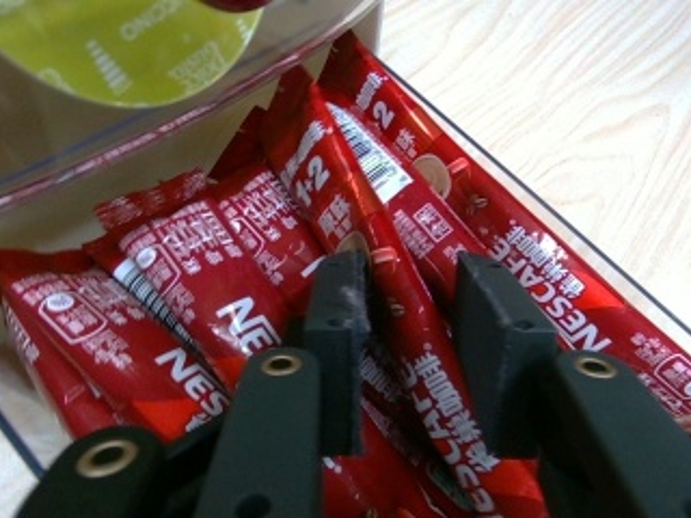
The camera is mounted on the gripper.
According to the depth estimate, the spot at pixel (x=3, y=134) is 78 mm from the camera.
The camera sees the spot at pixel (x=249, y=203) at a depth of 122 mm.
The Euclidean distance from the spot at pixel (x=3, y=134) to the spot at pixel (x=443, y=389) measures 86 mm.
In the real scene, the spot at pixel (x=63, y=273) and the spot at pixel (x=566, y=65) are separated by 289 mm, point to point.
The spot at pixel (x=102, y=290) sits 102 mm from the camera.
